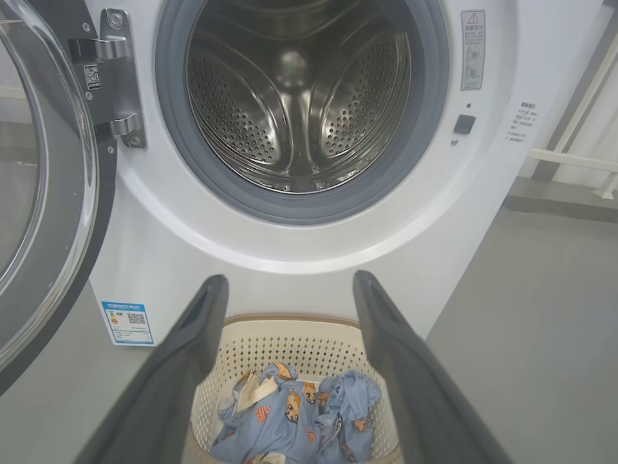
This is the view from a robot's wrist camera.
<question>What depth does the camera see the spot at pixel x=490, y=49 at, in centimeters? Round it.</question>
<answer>34 cm.</answer>
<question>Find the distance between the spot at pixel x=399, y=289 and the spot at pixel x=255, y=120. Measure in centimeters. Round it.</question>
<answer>42 cm.</answer>
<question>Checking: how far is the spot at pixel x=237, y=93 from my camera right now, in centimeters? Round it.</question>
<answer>60 cm.</answer>
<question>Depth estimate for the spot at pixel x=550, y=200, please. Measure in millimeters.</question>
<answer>1318 mm.</answer>
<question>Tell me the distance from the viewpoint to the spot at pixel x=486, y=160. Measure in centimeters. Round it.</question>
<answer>40 cm.</answer>
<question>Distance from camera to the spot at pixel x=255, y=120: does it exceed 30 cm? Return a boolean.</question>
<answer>True</answer>
